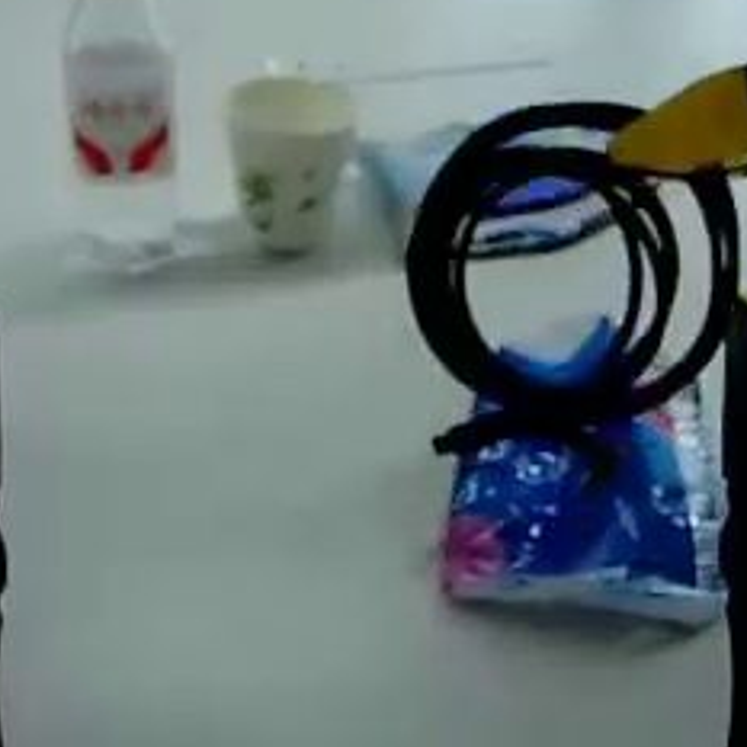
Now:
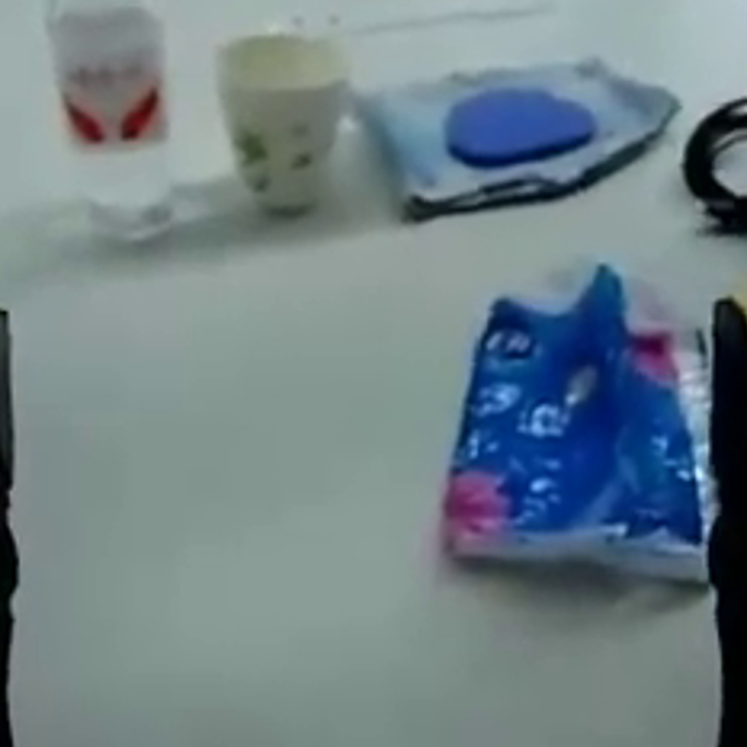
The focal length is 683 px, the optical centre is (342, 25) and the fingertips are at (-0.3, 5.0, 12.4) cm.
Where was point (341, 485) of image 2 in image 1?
[339, 526]
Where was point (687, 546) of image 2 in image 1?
[683, 589]
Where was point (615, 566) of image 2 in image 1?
[612, 608]
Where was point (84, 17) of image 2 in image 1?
[100, 49]
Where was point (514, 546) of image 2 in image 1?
[512, 589]
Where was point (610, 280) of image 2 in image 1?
[610, 331]
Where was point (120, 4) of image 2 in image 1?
[135, 39]
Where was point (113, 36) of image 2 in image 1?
[127, 70]
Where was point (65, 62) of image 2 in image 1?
[78, 94]
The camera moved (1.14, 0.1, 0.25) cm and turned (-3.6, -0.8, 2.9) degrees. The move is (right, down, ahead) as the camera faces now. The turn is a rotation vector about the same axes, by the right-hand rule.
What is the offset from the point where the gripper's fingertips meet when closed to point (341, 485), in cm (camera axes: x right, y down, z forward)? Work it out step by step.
Same point in image 1: (339, 526)
Lens distortion: too large to triangulate
Depth: about 21.1 cm
Right of the camera: about -0.1 cm
Down from the camera: about 17.0 cm
Offset = (right, down, depth) - fingertips = (-0.1, 17.0, 21.1) - (-0.3, 5.0, 12.4) = (0.2, 12.0, 8.7) cm
Between the fingers? no
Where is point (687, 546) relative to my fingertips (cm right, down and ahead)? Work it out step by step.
Same point in image 1: (683, 589)
Lens distortion: too large to triangulate
Depth: about 16.5 cm
Right of the camera: about 12.2 cm
Down from the camera: about 18.5 cm
Offset = (right, down, depth) - fingertips = (12.2, 18.5, 16.5) - (-0.3, 5.0, 12.4) = (12.5, 13.5, 4.1) cm
Between the fingers? no
